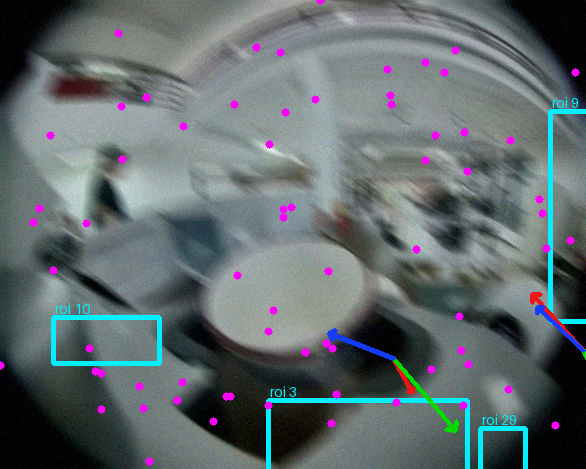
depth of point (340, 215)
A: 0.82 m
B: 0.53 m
A
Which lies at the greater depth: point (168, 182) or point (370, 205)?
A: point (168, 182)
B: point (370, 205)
A
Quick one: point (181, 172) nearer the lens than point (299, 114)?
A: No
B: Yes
A
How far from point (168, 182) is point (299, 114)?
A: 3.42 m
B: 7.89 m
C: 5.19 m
A
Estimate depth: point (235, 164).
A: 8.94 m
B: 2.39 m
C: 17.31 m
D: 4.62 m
D
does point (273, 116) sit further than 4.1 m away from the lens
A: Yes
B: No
B
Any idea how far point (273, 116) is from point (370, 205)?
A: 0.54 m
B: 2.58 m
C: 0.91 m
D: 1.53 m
B
